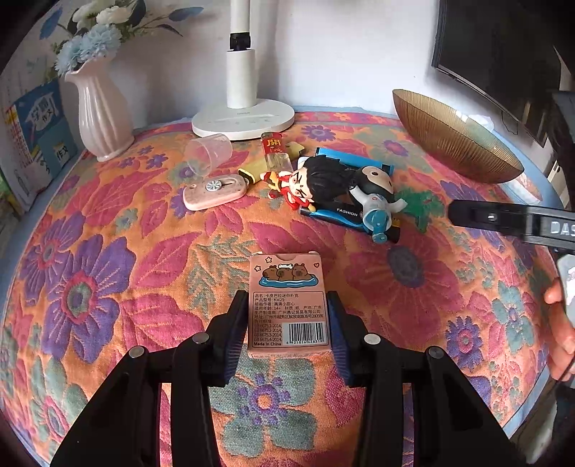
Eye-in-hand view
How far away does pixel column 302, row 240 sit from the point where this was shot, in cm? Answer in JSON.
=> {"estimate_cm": 15.7}
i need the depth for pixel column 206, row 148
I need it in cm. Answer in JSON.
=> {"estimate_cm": 18.1}
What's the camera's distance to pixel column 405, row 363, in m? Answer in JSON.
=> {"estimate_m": 0.063}
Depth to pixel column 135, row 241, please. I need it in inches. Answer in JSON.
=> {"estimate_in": 5.9}
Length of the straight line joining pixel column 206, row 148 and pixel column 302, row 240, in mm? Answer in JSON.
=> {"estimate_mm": 121}
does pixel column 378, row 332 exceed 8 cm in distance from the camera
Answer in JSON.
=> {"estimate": true}
